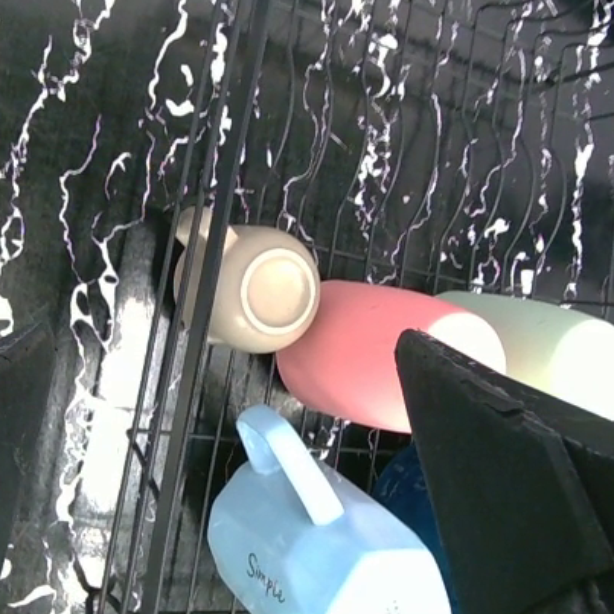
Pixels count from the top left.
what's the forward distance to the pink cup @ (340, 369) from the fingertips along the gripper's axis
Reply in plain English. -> The pink cup: 6.4 cm.
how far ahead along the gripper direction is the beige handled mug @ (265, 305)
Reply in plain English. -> 8.3 cm from the fingertips.
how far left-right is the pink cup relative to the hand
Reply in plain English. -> About 5.2 cm right.
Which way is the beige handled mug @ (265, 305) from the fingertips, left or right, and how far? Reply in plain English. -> About 1.6 cm right.
